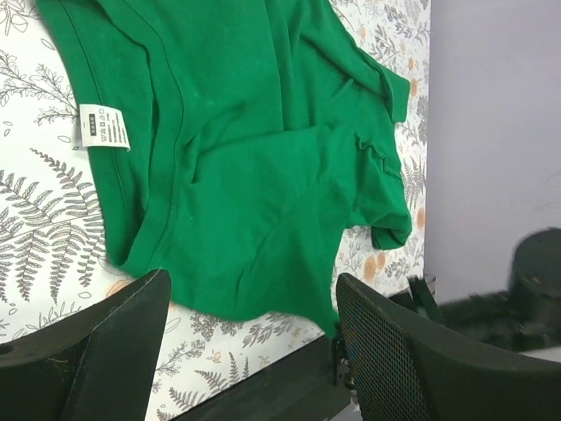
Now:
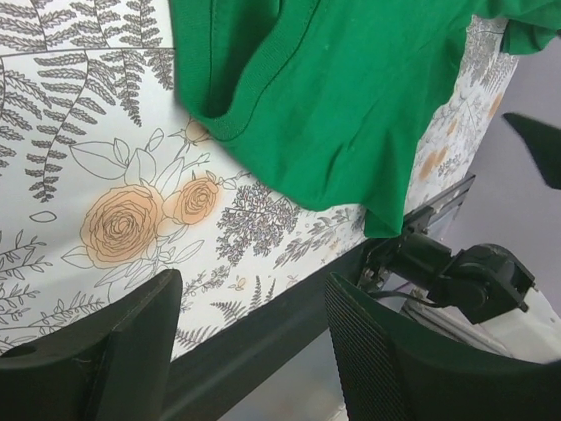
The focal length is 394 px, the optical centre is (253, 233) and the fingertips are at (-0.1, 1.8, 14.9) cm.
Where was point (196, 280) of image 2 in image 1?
[180, 348]
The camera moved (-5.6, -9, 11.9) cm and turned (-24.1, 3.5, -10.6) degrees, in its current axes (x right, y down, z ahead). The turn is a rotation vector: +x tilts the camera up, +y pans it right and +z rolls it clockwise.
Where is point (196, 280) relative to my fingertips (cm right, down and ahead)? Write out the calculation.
Match in image 1: (180, 348)
Lens distortion: small
Without the rotation = (180, 348) rotated by (24.1, -3.5, 10.6) degrees = (152, 163)
Shift in y = 163 − 280 = -117 px
Pixels from centre = 163 − 233 = -70 px
Depth = (focal length × move down − pixels from centre × move ahead) / shift = (394 × (-9) − (-70) × 11.9) / (-117) = (-3546 − (-833)) / (-117) = -2713 / (-117) = 23.2 cm
Right of the camera = (x − centre x) × depth / focal length = (196 − 253) × 23.2 / 394 = -3.4 cm
Down from the camera = (y − centre y) × depth / focal length = (280 − 233) × 23.2 / 394 = 2.8 cm
Offset = (right, down, depth) − fingertips = (-3.4, 2.8, 23.2) − (-0.1, 1.8, 14.9) = (-3.3, 1.0, 8.3) cm
Between the fingers? no
